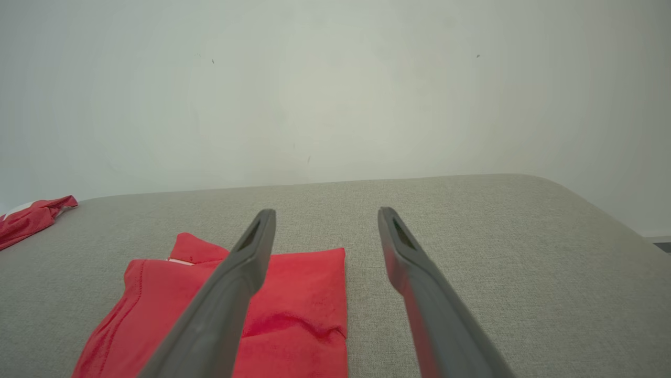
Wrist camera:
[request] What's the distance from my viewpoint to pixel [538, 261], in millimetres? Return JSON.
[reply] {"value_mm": 262}
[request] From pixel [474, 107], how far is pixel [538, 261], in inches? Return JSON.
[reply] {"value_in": 15.9}
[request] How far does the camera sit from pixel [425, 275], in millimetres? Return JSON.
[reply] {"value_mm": 77}
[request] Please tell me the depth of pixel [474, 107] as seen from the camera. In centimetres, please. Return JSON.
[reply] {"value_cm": 54.9}
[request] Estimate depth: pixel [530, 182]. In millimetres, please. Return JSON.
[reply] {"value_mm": 428}
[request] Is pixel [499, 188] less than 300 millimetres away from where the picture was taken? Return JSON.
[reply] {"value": false}
